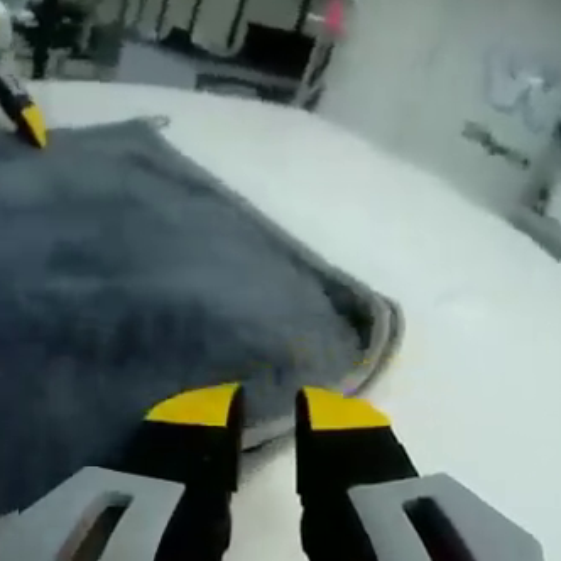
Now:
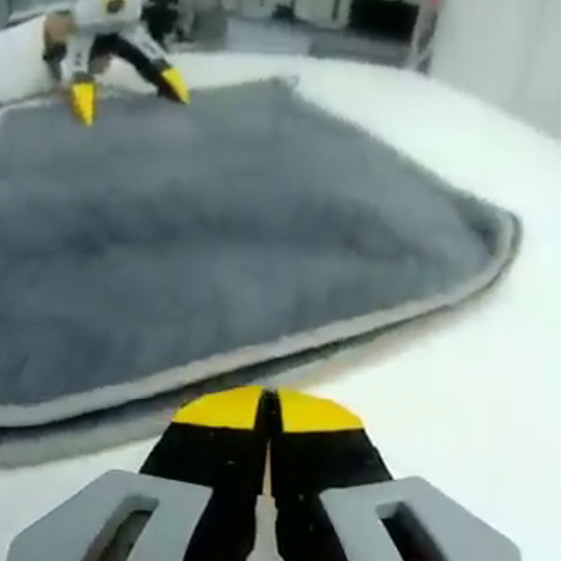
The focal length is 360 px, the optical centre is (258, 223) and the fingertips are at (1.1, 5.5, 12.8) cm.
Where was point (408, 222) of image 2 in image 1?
[268, 313]
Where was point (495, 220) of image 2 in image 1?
[371, 308]
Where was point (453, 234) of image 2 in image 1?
[322, 326]
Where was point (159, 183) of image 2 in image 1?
out of view
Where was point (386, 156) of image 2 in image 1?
[252, 223]
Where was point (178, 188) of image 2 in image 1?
[9, 264]
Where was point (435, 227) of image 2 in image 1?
[300, 318]
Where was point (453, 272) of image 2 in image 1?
[325, 372]
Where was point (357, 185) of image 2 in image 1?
[211, 264]
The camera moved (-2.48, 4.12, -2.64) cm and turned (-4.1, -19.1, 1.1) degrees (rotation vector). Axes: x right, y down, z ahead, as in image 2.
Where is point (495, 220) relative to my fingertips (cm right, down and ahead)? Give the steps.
In image 1: (371, 308)
Lens distortion: too large to triangulate
Depth ≈ 20.1 cm
Right of the camera ≈ 15.8 cm
Down from the camera ≈ -0.2 cm
From the fingertips = (right, down, depth) − fingertips = (15.8, -0.2, 20.1) − (1.1, 5.5, 12.8) = (14.7, -5.7, 7.3) cm
Would closing now pinch that exact spot? no
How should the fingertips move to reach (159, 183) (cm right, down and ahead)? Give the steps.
In image 1: out of view, so can't triangulate
Depth ≈ 21.6 cm
Right of the camera ≈ -6.1 cm
Down from the camera ≈ -2.5 cm
From the fingertips = (right, down, depth) − fingertips = (-6.1, -2.5, 21.6) − (1.1, 5.5, 12.8) = (-7.2, -8.0, 8.8) cm
Would closing now pinch that exact spot? no
